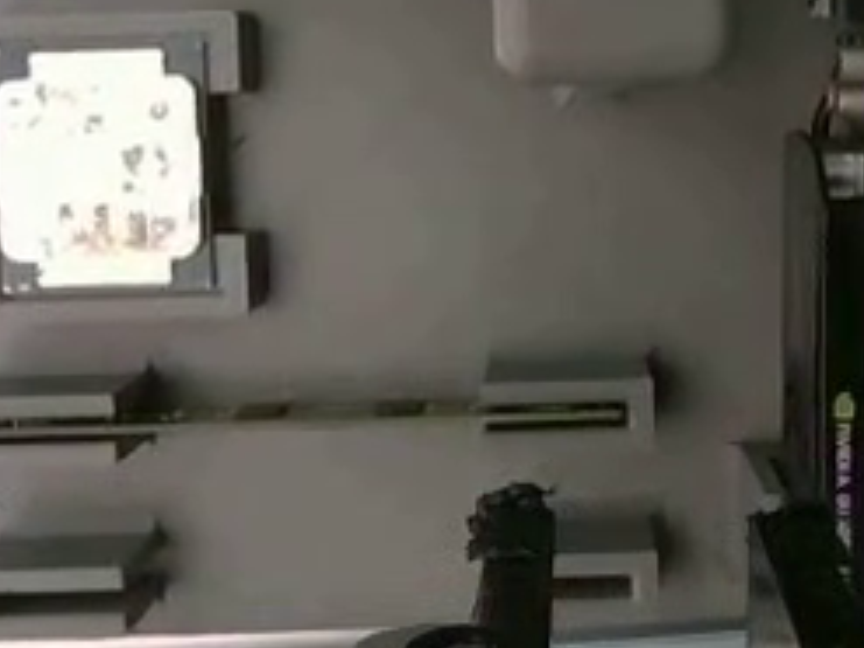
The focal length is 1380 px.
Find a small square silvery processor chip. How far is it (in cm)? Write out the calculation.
Position in the image: (96, 138)
Edges: (101, 50), (101, 288)
Apparent span = 288 - 50 = 238 px
Actual span ≈ 5.0 cm
Distance from the camera = focal length × actual span / apparent span = 1380 × 5.0 / 238 = 29.0 cm
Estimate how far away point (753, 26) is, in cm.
30.2
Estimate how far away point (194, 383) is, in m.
0.30
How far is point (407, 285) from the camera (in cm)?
30.4
